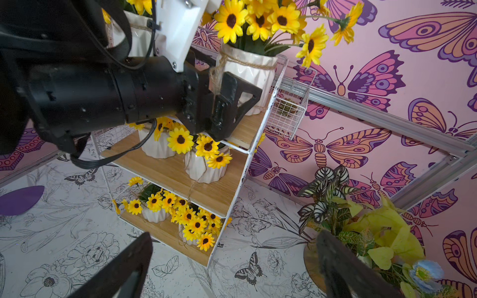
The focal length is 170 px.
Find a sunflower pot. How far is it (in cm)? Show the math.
Location: (201, 173)
Opposite edges: (184, 161), (221, 177)
Size in the image = √((221 − 184)² + (177 − 161)²) = 40 px
Real size ≈ 8.0 cm
Depth = focal length × real size ÷ size in the image = 170 × 8.0 ÷ 40 = 34.0 cm
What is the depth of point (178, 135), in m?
0.248
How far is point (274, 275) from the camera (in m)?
0.479
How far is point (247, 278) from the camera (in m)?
0.459
